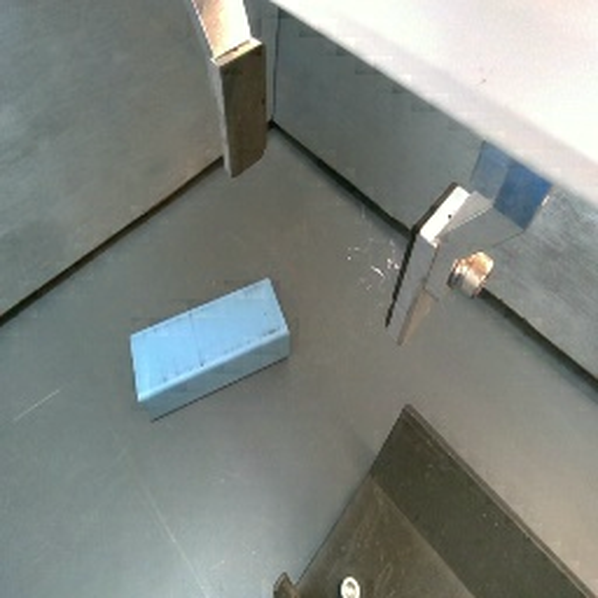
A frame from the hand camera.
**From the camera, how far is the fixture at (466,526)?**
roughly 7.6 inches

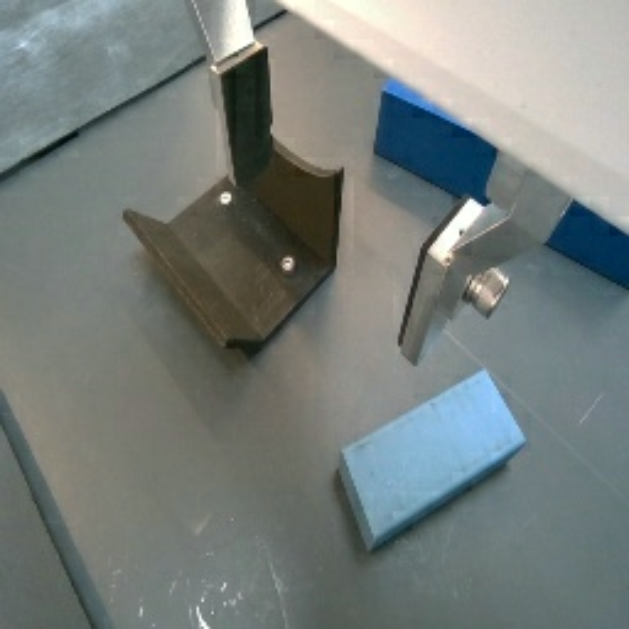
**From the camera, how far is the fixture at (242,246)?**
roughly 11.9 inches

